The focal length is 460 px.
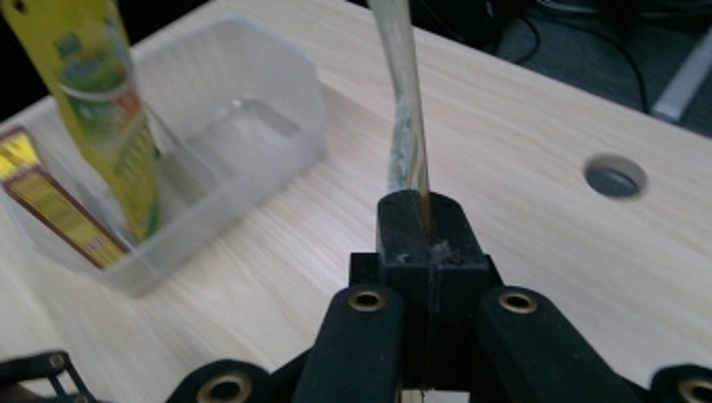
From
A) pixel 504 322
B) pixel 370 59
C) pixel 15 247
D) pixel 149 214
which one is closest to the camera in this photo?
pixel 504 322

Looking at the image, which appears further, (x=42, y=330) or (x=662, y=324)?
(x=42, y=330)

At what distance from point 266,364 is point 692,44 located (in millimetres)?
1767

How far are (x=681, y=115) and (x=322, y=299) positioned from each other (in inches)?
54.65

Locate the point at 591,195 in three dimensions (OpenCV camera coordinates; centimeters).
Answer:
(19.1, -0.5, 36.1)

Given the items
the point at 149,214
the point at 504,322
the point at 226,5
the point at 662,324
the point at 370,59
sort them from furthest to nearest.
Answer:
the point at 226,5 → the point at 370,59 → the point at 149,214 → the point at 662,324 → the point at 504,322

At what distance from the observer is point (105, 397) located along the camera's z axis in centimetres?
31.5

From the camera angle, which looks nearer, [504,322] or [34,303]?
[504,322]

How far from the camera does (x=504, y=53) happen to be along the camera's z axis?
1.554m

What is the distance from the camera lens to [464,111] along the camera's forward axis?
437 millimetres

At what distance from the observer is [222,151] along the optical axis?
0.445 metres

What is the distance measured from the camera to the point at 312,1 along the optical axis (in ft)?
1.952

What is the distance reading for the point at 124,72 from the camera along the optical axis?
1.013ft

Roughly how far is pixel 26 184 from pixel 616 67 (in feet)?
5.335

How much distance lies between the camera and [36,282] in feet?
1.247

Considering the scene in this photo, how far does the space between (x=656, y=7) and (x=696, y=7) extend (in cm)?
11.7

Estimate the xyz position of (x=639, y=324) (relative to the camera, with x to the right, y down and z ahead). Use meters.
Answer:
(0.188, 0.082, 0.295)

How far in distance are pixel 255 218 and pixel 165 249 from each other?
0.255 feet

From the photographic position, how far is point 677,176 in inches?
14.19

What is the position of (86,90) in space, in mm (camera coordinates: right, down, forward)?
(-158, -65, 269)

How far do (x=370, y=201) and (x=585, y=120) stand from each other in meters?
0.215

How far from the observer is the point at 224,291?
1.155 feet

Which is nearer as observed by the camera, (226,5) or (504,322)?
(504,322)
